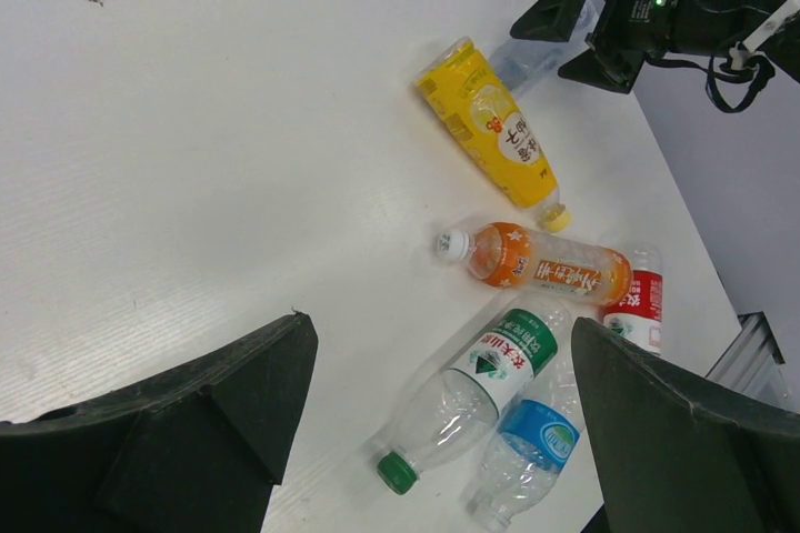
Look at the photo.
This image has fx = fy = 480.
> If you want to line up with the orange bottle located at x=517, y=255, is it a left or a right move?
Right.
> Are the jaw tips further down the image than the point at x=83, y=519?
No.
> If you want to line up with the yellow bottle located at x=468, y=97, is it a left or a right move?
Right.
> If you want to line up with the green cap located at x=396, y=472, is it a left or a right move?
Left.
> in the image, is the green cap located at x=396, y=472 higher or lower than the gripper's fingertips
Lower.
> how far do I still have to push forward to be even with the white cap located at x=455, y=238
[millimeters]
Approximately 214 millimeters.
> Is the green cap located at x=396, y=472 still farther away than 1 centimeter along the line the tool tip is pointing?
Yes.
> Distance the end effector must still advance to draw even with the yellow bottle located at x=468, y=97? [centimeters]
Approximately 32.4 centimeters.
